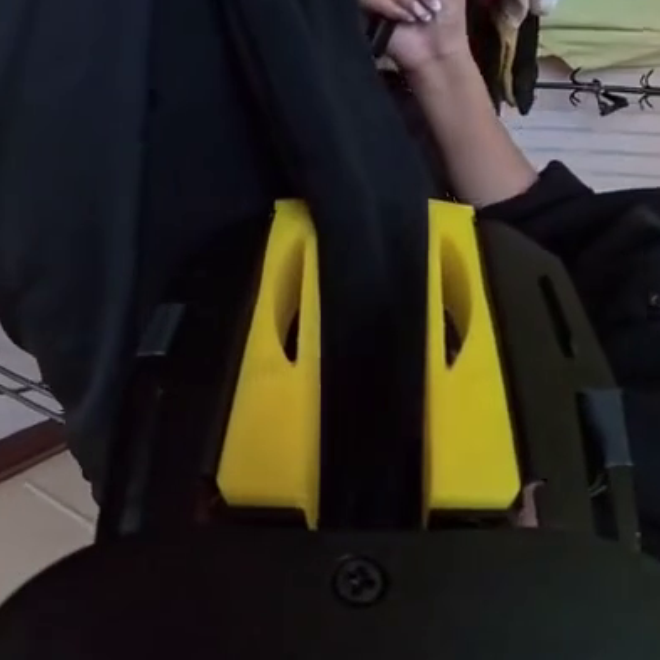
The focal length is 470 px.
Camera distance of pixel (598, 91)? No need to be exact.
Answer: 2.0 metres.
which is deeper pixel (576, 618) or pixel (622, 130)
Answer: Pixel (622, 130).
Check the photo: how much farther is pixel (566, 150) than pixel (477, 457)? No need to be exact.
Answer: 2.1 metres.
